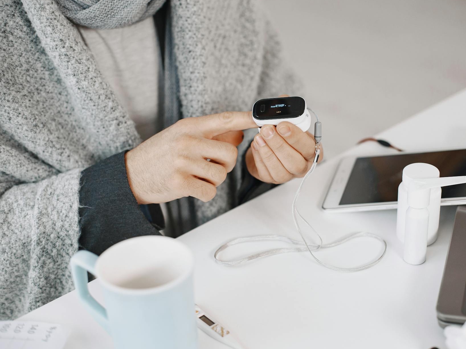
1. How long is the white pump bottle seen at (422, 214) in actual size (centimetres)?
9.6cm
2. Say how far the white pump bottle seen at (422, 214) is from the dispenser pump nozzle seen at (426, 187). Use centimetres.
3.2cm
